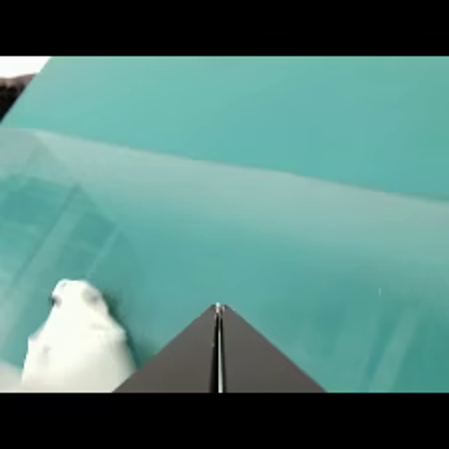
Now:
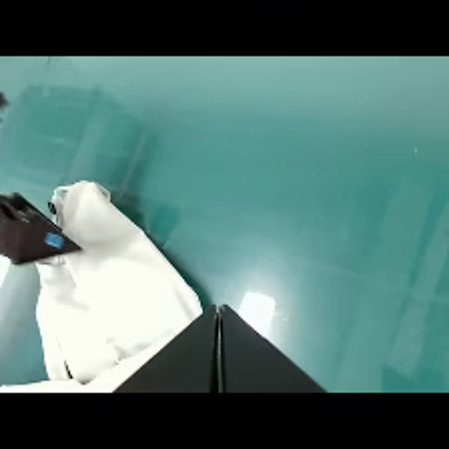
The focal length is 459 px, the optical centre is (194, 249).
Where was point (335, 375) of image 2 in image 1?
out of view
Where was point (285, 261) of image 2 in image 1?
hidden
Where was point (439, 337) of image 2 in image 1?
out of view
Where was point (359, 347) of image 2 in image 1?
out of view
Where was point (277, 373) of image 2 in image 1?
on the gripper
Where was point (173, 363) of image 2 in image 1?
on the gripper
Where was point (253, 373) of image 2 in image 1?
on the gripper
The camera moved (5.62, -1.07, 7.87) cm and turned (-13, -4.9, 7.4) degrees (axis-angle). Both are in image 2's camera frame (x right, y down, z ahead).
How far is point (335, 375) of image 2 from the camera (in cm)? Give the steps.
Same point in image 1: out of view, so can't triangulate
Estimated depth ≈ 45.2 cm
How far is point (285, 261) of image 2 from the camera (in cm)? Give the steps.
Same point in image 1: hidden, so can't triangulate
Estimated depth ≈ 49.5 cm
